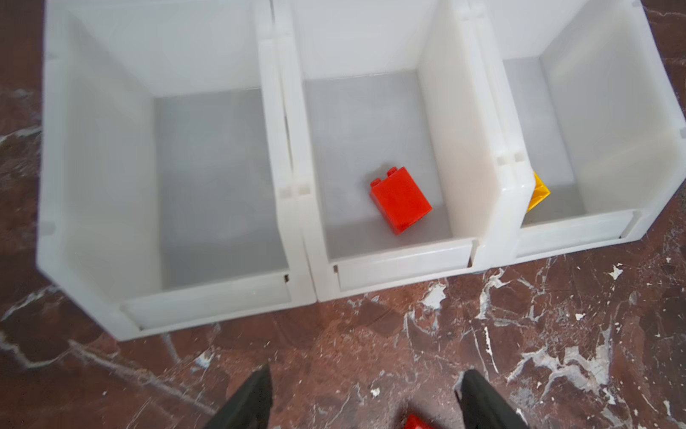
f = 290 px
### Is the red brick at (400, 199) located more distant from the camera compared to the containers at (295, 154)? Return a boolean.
true

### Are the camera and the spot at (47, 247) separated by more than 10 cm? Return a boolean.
true

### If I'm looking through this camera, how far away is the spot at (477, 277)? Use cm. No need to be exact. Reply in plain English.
Looking through the camera, the spot at (477, 277) is about 22 cm away.

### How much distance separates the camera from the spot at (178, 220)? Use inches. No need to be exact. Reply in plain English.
The estimated depth of the spot at (178, 220) from the camera is 9 in.

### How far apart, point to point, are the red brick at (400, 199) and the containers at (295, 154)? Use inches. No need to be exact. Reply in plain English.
Going straight from the red brick at (400, 199) to the containers at (295, 154) covers 4 in.

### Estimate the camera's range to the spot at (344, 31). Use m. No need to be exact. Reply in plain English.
Relative to the camera, the spot at (344, 31) sits at a depth of 0.21 m.

